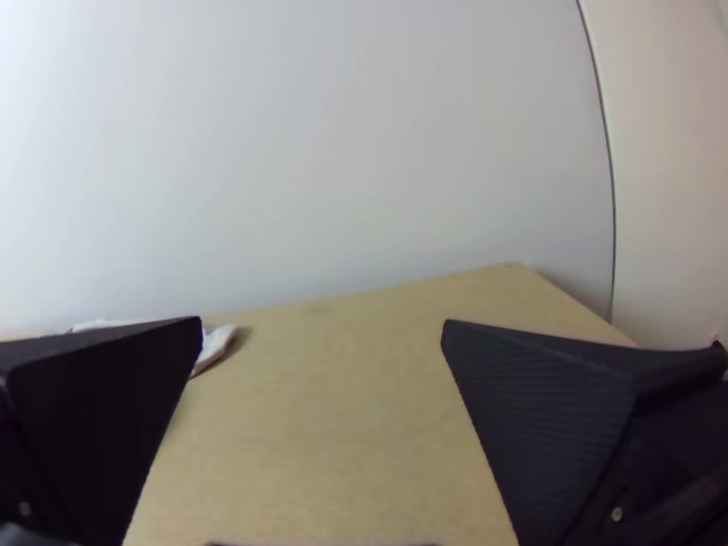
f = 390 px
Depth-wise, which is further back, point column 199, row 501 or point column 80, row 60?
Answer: point column 80, row 60
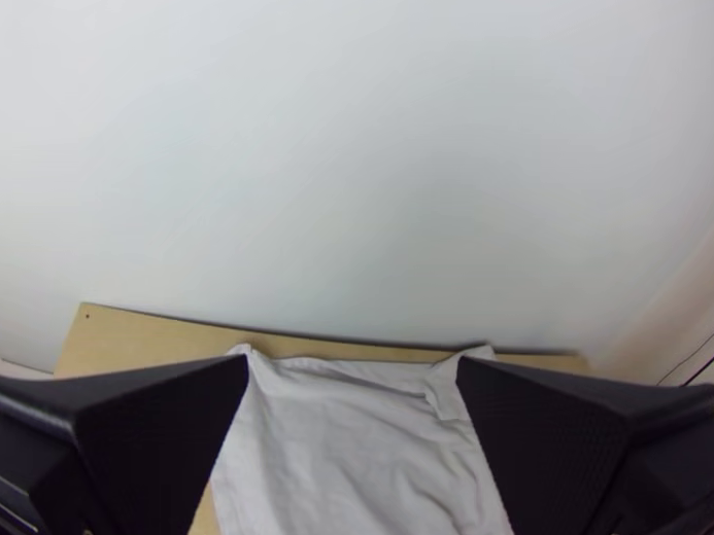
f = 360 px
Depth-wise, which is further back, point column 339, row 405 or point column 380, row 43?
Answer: point column 339, row 405
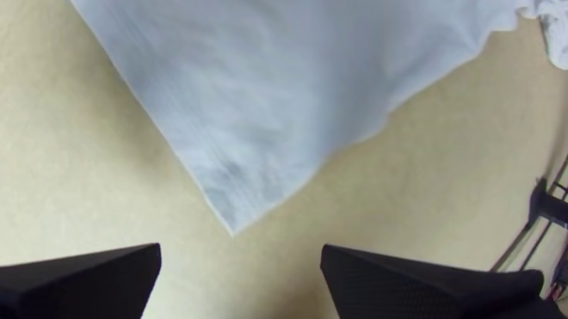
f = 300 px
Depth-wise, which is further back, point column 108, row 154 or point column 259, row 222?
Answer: point column 259, row 222
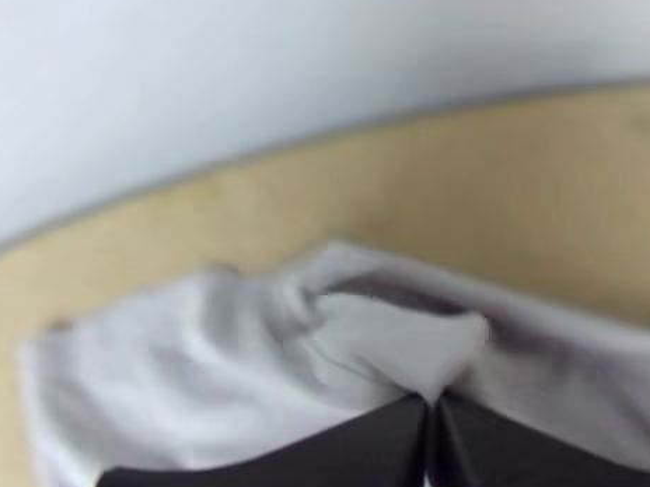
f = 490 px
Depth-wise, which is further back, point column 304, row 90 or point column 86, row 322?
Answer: point column 304, row 90
